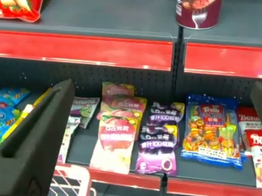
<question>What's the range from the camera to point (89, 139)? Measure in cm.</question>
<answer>Somewhere near 69.5 centimeters.</answer>
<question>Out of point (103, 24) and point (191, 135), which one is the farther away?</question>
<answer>My answer is point (191, 135).</answer>
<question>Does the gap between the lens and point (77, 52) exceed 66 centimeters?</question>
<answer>Nope.</answer>
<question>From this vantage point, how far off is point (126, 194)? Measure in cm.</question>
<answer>Roughly 94.7 centimeters from the viewpoint.</answer>
